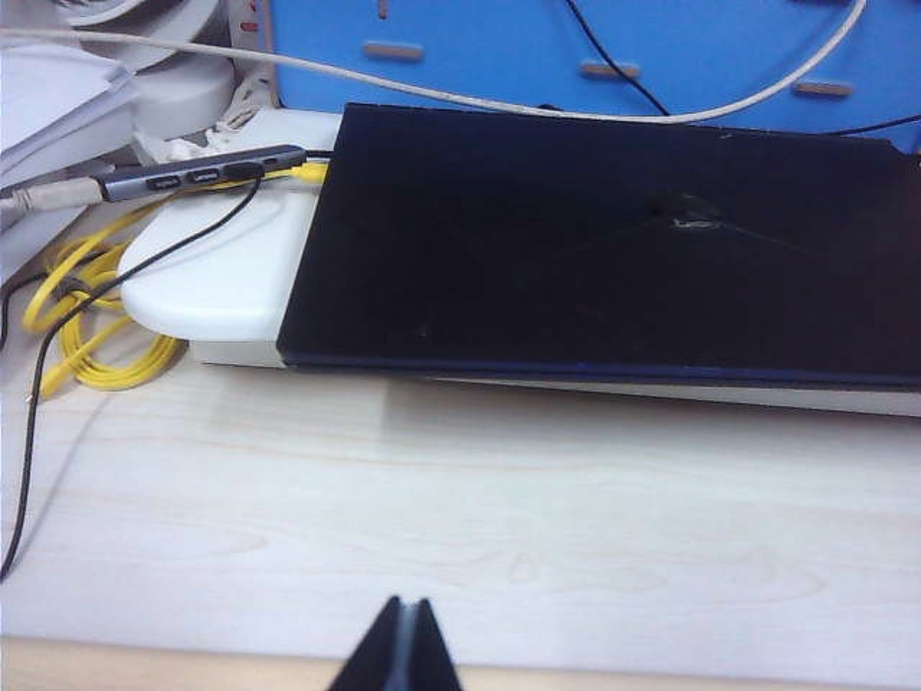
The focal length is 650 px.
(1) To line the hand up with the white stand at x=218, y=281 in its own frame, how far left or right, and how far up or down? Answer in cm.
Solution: It's 11.3 cm left and 4.3 cm down in the gripper's frame.
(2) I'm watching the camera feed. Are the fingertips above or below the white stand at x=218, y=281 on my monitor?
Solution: The fingertips appear below the white stand at x=218, y=281 in the shot.
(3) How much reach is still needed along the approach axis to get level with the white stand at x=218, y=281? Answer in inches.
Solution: 8.7 in or so.
